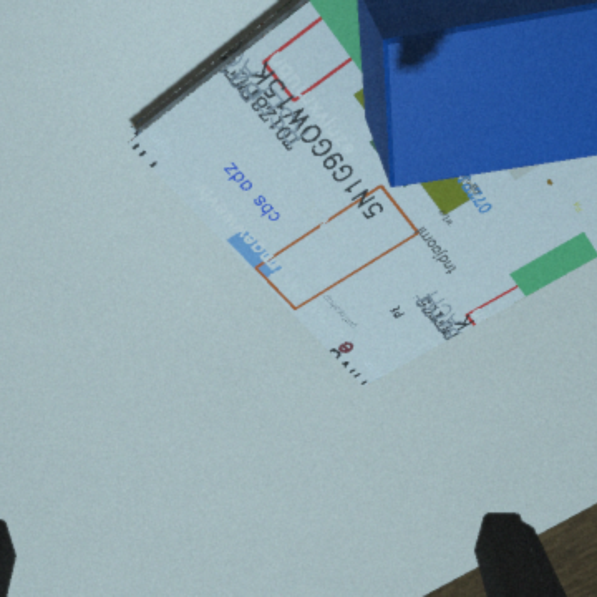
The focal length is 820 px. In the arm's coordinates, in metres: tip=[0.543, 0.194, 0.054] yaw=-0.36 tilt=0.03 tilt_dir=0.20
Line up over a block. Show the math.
Block: pixel (513, 82)
Spot straight below the gripper: (222, 109)
Error right in the image: about 0.064 m
Error up in the image: about 0.022 m
Image right, in the arm's axes = (cos(yaw), sin(yaw)) = (cos(-0.36), sin(-0.36)) = (0.936, -0.352)
Image up, in the arm's axes = (-sin(yaw), cos(yaw)) = (0.352, 0.936)
Move = error right * image right + error up * image up = 0.064 * (0.936, -0.352) + 0.022 * (0.352, 0.936) = (0.068, -0.002) m
New position = tip + move = (0.543, 0.194) + (0.068, -0.002) = (0.611, 0.192) m
Length of the move = sqrt(0.068^2 + (-0.002)^2) = 0.068 m
Lined up before moving (within 0.02 m)? 0.068 >= 0.02, so no
